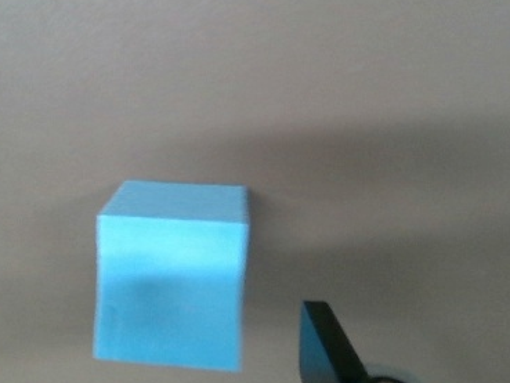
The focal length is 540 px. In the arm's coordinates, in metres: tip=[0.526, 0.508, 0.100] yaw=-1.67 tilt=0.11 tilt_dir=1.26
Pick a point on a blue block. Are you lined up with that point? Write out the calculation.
Blue block: at (172, 239)
Going straight down, the gripper lands at: (164, 267)
Error right in the picture ≈ 0.003 m
Error up in the picture ≈ 0.010 m
Picture right, in the arm's axes = (cos(yaw), sin(yaw)) = (cos(-1.67), sin(-1.67)) = (-0.099, -0.995)
Picture up, in the arm's axes = (-sin(yaw), cos(yaw)) = (0.995, -0.099)
Move = error right · picture right + error up · picture up = 0.003 · (-0.099, -0.995) + 0.010 · (0.995, -0.099) = (0.010, -0.004) m
Goal = tip + move = (0.526, 0.508) + (0.010, -0.004) = (0.536, 0.504) m
Distance to move = √(0.010² + (-0.004)²) = 0.011 m
Lined up (within 0.02 m)? 0.011 < 0.02, so yes
